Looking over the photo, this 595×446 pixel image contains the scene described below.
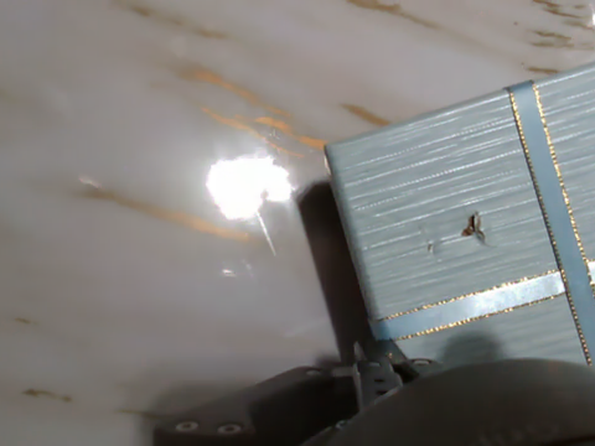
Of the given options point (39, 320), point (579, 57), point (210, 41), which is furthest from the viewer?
point (579, 57)

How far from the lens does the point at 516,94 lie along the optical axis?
0.210 meters

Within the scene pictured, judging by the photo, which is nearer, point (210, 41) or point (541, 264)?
point (541, 264)

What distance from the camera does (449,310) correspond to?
0.696 feet

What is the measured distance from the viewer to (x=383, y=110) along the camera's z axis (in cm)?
29.6

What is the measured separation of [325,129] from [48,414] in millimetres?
193

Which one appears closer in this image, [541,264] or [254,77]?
[541,264]

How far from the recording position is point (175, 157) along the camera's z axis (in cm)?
28.0

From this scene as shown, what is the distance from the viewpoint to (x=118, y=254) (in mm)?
271

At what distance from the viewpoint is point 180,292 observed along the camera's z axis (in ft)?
0.898

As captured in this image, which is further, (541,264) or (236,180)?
(236,180)

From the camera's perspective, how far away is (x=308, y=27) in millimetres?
295

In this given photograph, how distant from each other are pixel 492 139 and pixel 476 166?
0.012m

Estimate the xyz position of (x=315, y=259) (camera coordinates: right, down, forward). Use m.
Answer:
(0.009, 0.019, 0.284)

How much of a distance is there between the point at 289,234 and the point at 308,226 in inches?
0.42

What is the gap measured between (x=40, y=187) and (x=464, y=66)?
227 millimetres

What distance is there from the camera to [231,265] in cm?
27.8

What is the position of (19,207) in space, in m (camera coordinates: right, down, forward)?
(-0.134, -0.007, 0.268)

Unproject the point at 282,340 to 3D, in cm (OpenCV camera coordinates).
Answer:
(-0.8, 5.8, 27.8)

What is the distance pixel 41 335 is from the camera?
26.4 centimetres

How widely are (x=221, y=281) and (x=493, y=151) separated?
0.460 feet

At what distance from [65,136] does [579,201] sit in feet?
0.752

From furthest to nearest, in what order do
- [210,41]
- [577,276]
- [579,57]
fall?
1. [579,57]
2. [210,41]
3. [577,276]
